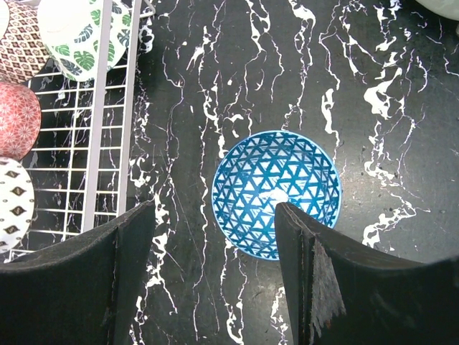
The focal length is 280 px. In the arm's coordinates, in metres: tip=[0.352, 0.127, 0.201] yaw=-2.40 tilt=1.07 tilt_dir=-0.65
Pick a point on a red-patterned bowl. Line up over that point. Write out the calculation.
Red-patterned bowl: at (19, 106)
Where the gripper would land: (263, 214)
Offset right in the image ≈ -0.298 m
Offset up in the image ≈ 0.136 m
Image right, in the arm's axes = (cos(yaw), sin(yaw)) = (cos(-2.40), sin(-2.40)) = (-0.737, -0.675)
Image up, in the arm's axes = (-sin(yaw), cos(yaw)) = (0.675, -0.737)
Move = offset right * image right + offset up * image up = -0.298 * (-0.737, -0.675) + 0.136 * (0.675, -0.737) = (0.311, 0.101) m
Goal = tip + move = (0.352, 0.127) + (0.311, 0.101) = (0.663, 0.228) m
Distance to move = sqrt(0.311^2 + 0.101^2) = 0.327 m
Already lined up (within 0.02 m)? 0.327 >= 0.02, so no
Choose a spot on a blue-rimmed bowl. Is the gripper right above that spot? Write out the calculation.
Blue-rimmed bowl: at (275, 167)
Where the gripper would land: (263, 214)
Offset right in the image ≈ 0.013 m
Offset up in the image ≈ 0.049 m
Image right, in the arm's axes = (cos(yaw), sin(yaw)) = (cos(-2.40), sin(-2.40)) = (-0.737, -0.675)
Image up, in the arm's axes = (-sin(yaw), cos(yaw)) = (0.675, -0.737)
Move = offset right * image right + offset up * image up = 0.013 * (-0.737, -0.675) + 0.049 * (0.675, -0.737) = (0.023, -0.045) m
Goal = tip + move = (0.352, 0.127) + (0.023, -0.045) = (0.375, 0.082) m
Distance to move = sqrt(0.023^2 + (-0.045)^2) = 0.051 m
Lined up (within 0.02 m)? 0.051 >= 0.02, so no
